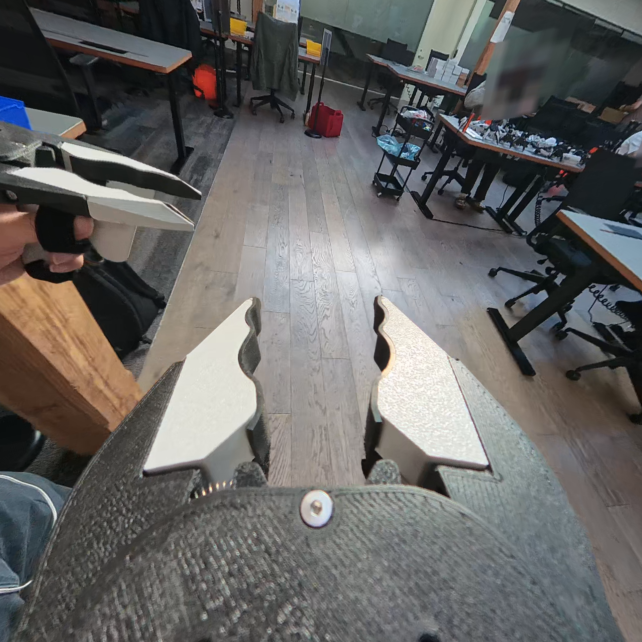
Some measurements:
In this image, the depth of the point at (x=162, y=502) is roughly 5.5 centimetres.
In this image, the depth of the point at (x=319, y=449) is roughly 114.4 centimetres.
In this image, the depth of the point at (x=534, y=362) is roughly 179.3 centimetres.
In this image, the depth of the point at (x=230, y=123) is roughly 337.2 centimetres.
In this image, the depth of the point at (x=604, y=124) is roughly 337.8 centimetres.
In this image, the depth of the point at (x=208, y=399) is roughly 7.7 centimetres.
